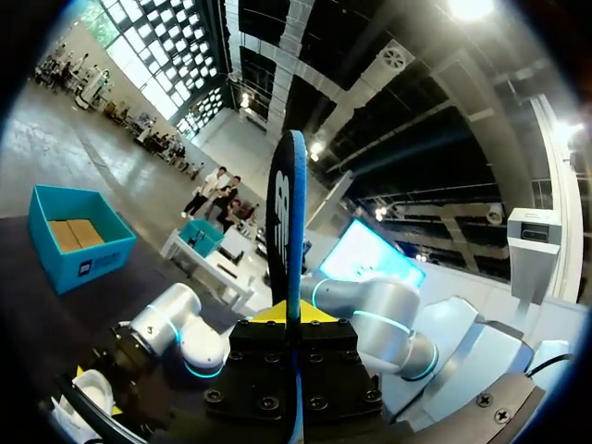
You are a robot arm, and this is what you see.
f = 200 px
Prompt: In this image, is the surface at column 311, row 66 over 7.9 ft away from the camera?
Response: yes

Prompt: how far the surface at column 231, row 369 from the surface at column 320, row 180
I need it in feet. Answer in a sentence.
Response: The 3D distance between the surface at column 231, row 369 and the surface at column 320, row 180 comes to 27.8 ft.

Prompt: What's the z-distance of the surface at column 320, row 180 from the camera, in feet? Answer in a sentence.
Response: Along the camera's viewing axis, the surface at column 320, row 180 is 26.9 ft out.

